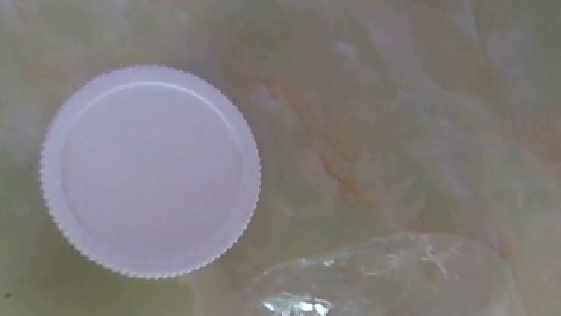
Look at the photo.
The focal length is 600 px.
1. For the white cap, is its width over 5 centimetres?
No.
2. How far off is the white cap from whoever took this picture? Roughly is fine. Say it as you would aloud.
Seven centimetres.
